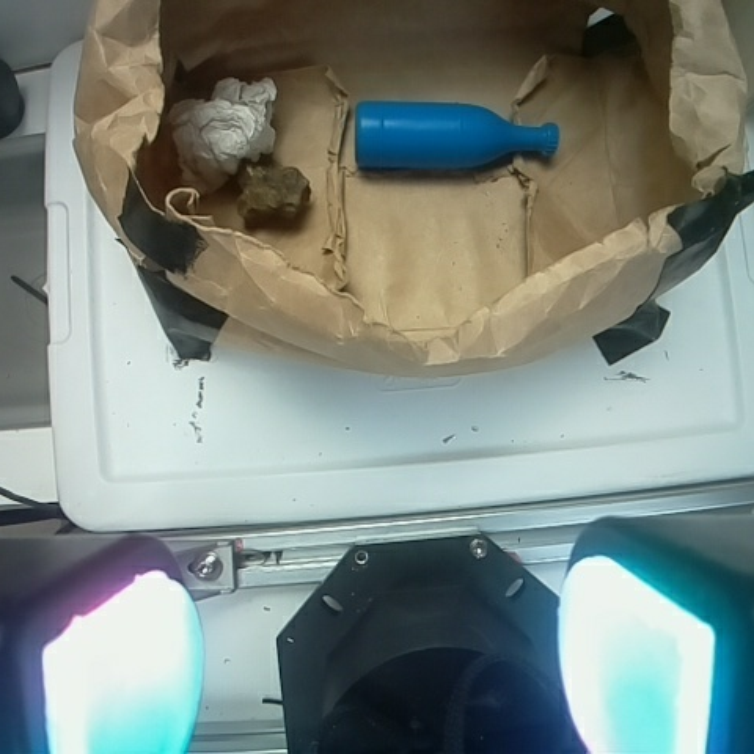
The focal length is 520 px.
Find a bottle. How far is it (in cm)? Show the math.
Position in the image: (454, 135)
Opposite edges: (355, 136), (560, 142)
Apparent span = sqrt((560 - 355)^2 + (142 - 136)^2) = 205 px
Real span ≈ 11.0 cm
Depth = focal length * real span / apparent span = 520 * 11.0 / 205 = 27.9 cm
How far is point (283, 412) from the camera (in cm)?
27.5
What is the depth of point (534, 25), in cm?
27.9
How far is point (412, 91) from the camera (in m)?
0.288
